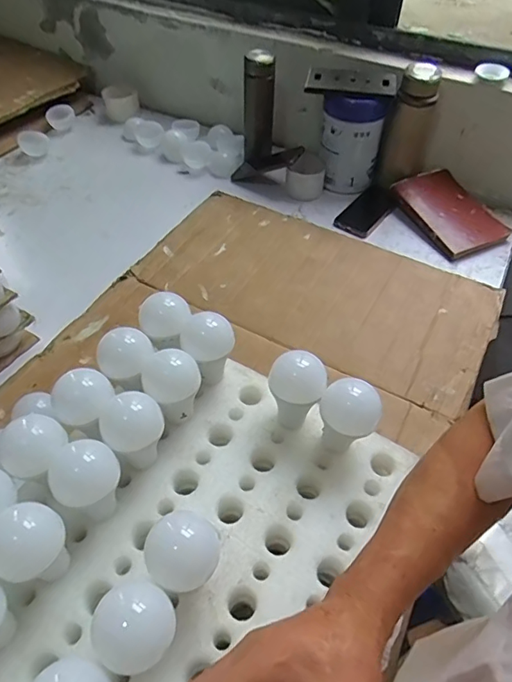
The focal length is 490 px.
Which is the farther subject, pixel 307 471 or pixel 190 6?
pixel 190 6

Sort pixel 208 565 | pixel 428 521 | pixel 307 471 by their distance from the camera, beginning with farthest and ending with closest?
1. pixel 307 471
2. pixel 208 565
3. pixel 428 521

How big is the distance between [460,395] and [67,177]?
36.37 inches

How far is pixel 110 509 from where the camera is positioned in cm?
53.0

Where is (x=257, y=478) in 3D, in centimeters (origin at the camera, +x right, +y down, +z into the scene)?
(0.2, 15.6, 55.8)

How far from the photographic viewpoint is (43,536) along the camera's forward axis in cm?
44.5

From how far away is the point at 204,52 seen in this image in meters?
1.121

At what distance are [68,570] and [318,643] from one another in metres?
0.307

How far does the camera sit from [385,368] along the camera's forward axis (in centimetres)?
75.5

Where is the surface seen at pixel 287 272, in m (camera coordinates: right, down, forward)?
(0.057, -0.123, 0.887)

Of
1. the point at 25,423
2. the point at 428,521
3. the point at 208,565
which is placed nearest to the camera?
the point at 428,521

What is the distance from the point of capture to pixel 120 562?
19.79 inches

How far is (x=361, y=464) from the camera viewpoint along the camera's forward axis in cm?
57.5

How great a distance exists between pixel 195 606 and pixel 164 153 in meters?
0.960

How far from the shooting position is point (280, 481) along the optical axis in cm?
55.5

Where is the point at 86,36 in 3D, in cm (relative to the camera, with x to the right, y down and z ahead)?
(-43.3, -77.8, 125.5)

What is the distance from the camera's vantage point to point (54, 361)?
76.3cm

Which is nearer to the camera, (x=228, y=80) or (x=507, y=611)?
(x=507, y=611)

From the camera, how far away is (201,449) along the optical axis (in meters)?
0.582

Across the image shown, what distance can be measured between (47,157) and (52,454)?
34.48 inches

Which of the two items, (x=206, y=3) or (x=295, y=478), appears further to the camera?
(x=206, y=3)

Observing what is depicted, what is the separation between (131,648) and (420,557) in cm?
23.5

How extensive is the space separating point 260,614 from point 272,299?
19.66 inches
